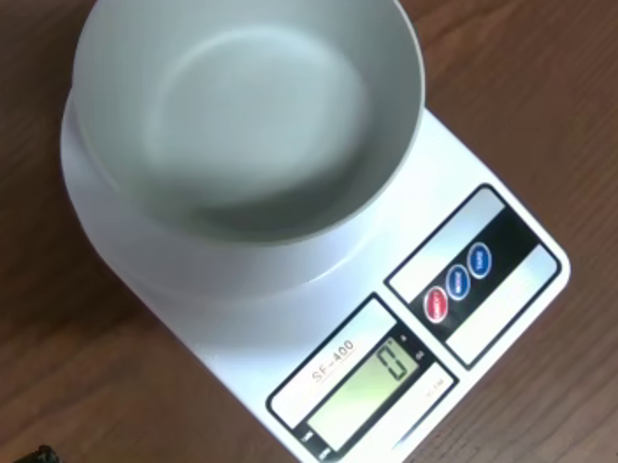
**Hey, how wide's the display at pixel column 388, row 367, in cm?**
Approx. 1.8 centimeters

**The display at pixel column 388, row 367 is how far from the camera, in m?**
Approx. 0.249 meters

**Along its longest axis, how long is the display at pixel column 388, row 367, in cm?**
Approx. 5.1 centimeters

